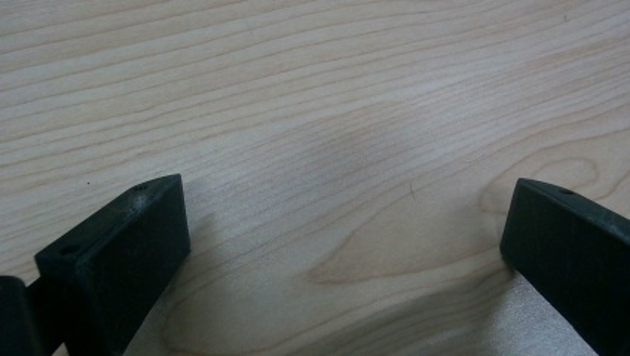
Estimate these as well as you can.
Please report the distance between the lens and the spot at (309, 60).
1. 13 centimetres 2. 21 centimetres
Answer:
1
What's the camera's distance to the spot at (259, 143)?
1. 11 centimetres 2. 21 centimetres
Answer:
1
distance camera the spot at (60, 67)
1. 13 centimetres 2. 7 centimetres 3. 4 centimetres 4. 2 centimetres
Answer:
1
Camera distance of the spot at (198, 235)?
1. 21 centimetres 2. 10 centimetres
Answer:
2
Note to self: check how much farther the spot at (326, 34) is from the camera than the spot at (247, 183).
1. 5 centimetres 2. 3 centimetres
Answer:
2
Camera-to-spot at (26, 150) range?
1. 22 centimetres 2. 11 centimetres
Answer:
2
